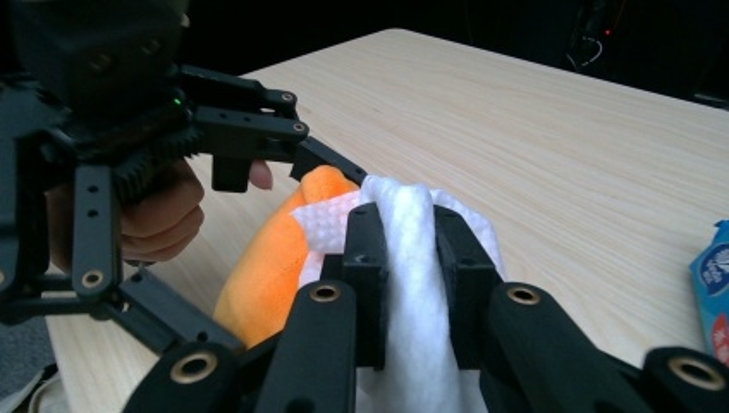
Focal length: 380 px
Measured in 3D, the distance from the white wipe @ x=413, y=258 to pixel x=73, y=43 is 11 cm.
Measured in 3D, the distance from pixel x=690, y=19 to pixel x=459, y=49 is 116 cm.
Measured in 3D, the distance from pixel x=74, y=107 to pixel x=306, y=288 is 12 cm.
